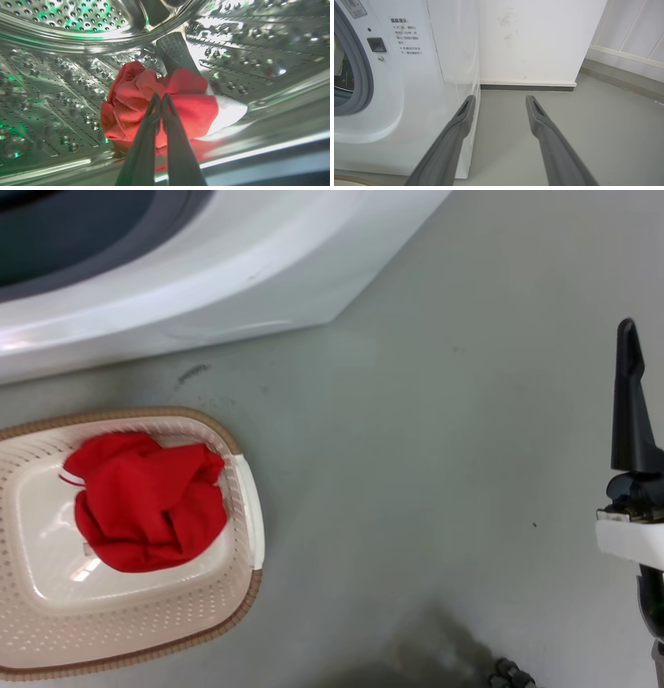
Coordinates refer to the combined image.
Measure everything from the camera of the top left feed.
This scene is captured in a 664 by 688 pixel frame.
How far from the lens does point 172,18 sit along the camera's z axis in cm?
29.6

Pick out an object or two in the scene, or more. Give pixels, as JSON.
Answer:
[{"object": "drum", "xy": [64, 85]}, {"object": "red garment", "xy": [190, 108]}]

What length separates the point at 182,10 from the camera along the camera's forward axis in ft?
0.919
